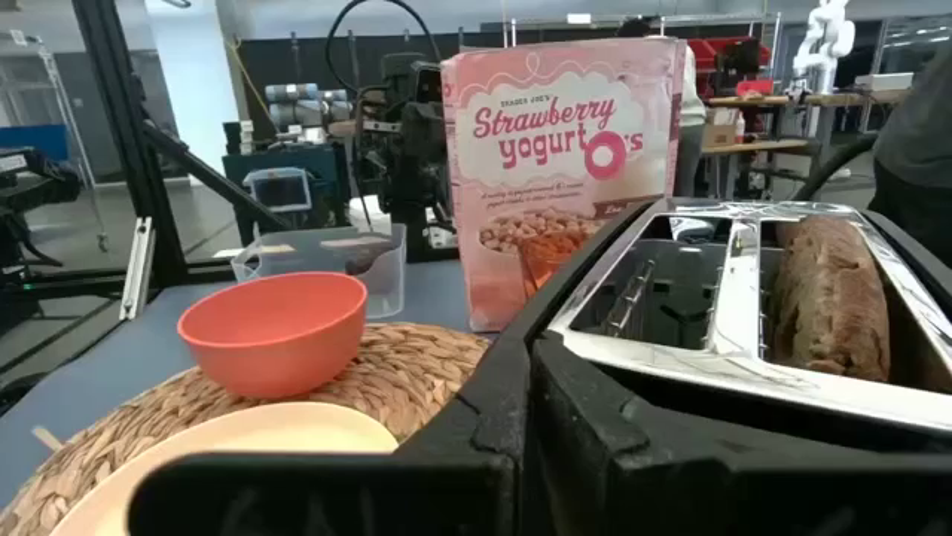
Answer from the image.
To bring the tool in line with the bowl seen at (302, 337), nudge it left.
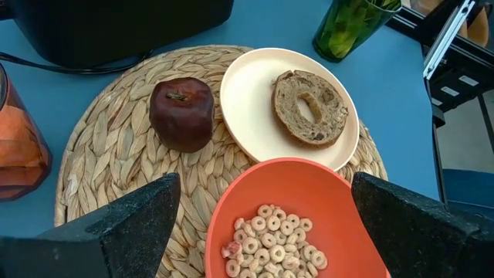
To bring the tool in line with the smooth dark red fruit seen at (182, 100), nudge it left.
